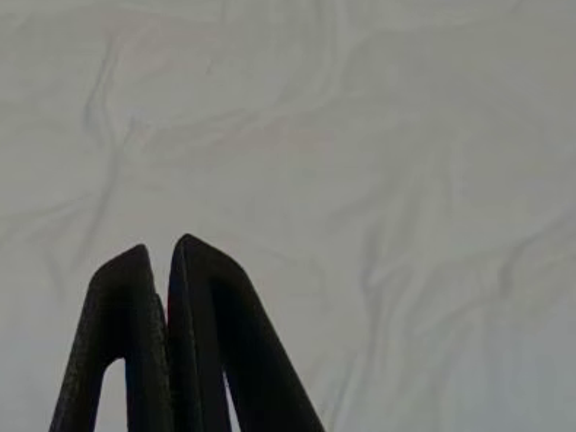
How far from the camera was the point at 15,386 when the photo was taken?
0.436m

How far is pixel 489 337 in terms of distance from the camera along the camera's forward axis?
504 millimetres

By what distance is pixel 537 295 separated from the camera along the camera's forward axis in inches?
20.91

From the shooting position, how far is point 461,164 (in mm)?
622

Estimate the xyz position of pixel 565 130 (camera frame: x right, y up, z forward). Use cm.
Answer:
(17.0, 5.2, 66.9)

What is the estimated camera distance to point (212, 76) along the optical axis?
68.2 centimetres

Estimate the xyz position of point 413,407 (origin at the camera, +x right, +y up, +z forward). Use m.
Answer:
(0.057, -0.091, 0.466)

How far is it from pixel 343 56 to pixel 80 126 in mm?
209

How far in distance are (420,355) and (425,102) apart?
240mm

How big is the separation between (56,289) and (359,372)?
6.24 inches

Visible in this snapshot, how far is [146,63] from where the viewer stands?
68.9 centimetres

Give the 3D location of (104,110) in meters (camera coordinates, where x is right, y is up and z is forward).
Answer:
(-0.124, 0.071, 0.632)

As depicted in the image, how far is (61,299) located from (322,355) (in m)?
0.134

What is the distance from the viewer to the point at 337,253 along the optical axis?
0.539 metres

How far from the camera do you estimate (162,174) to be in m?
0.579

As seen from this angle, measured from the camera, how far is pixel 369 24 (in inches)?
30.29
